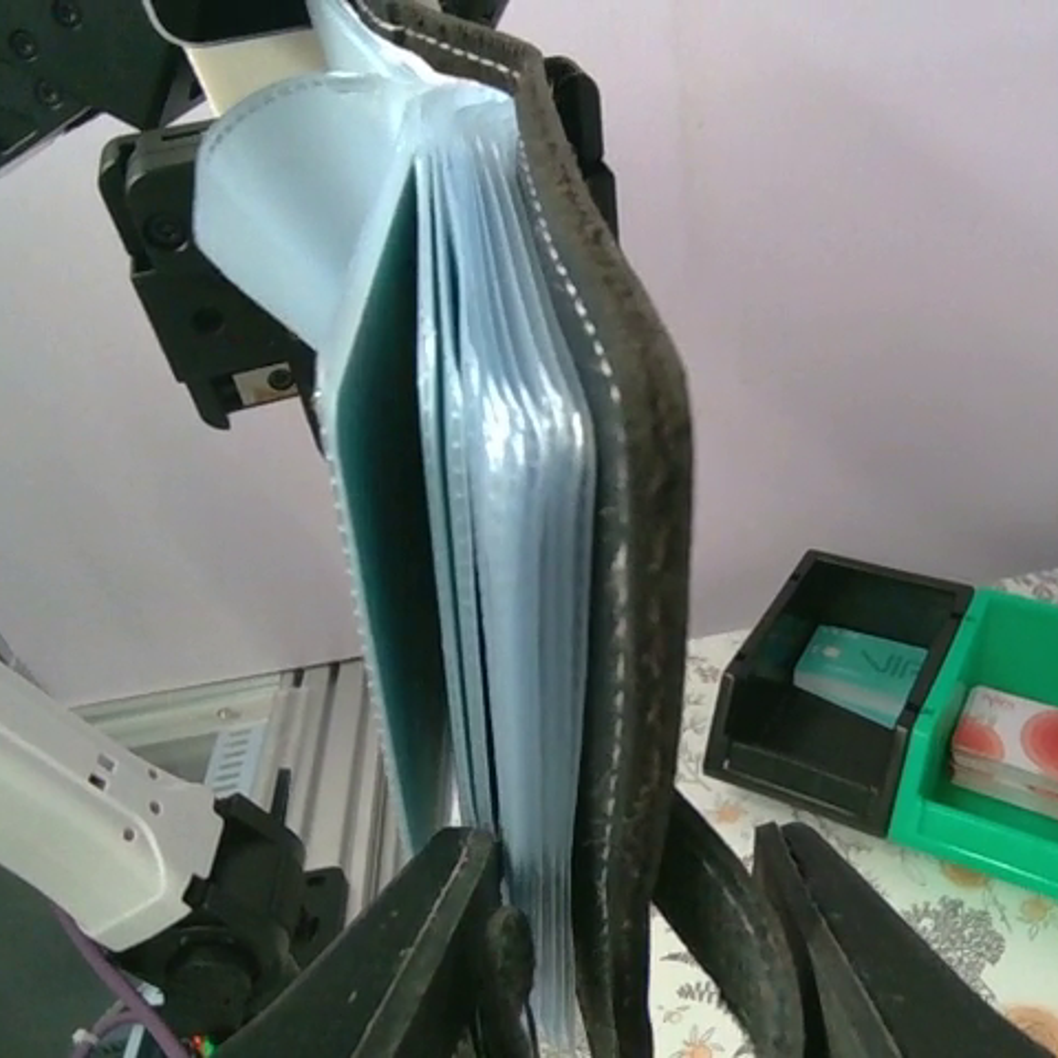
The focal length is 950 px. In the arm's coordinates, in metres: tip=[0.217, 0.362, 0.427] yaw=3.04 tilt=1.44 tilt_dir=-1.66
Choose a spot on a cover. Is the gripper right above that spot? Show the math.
Cover: pixel (649, 554)
Spot straight below the gripper: (638, 874)
Gap right in the image: about 0.005 m
Gap up in the image: about -0.002 m
Image right, in the arm's axes = (cos(yaw), sin(yaw)) = (cos(3.04), sin(3.04)) = (-0.995, 0.101)
Image up, in the arm's axes = (-sin(yaw), cos(yaw)) = (-0.101, -0.995)
Move = gap right * image right + gap up * image up = 0.005 * (-0.995, 0.101) + (-0.002) * (-0.101, -0.995) = (-0.005, 0.002) m
Target = tip + move = (0.217, 0.362) + (-0.005, 0.002) = (0.212, 0.364) m
Distance to move = sqrt((-0.005)^2 + 0.002^2) = 0.005 m
Lined up (within 0.02 m)? 0.005 < 0.02, so yes
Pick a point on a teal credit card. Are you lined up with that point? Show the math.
Teal credit card: pixel (373, 508)
Spot straight below the gripper: (638, 874)
Gap right in the image: about -0.019 m
Gap up in the image: about 0.009 m
Image right, in the arm's axes = (cos(yaw), sin(yaw)) = (cos(3.04), sin(3.04)) = (-0.995, 0.101)
Image up, in the arm's axes = (-sin(yaw), cos(yaw)) = (-0.101, -0.995)
Move = gap right * image right + gap up * image up = -0.019 * (-0.995, 0.101) + 0.009 * (-0.101, -0.995) = (0.018, -0.011) m
Target = tip + move = (0.217, 0.362) + (0.018, -0.011) = (0.235, 0.351) m
Distance to move = sqrt(0.018^2 + (-0.011)^2) = 0.021 m
Lined up (within 0.02 m)? 0.021 >= 0.02, so no
